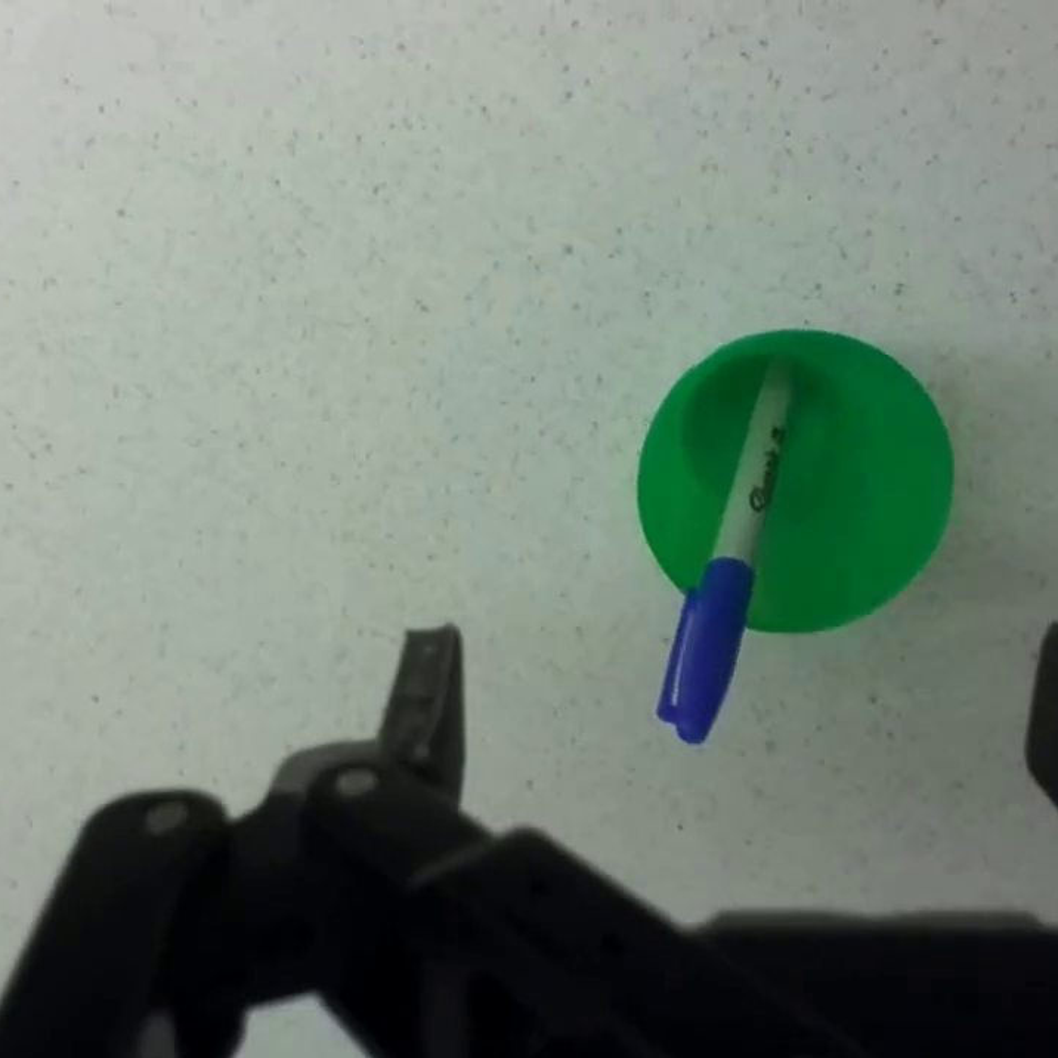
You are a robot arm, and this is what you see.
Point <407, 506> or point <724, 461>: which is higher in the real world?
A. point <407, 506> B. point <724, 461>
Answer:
B
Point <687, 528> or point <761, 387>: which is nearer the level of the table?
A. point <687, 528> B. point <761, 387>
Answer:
B
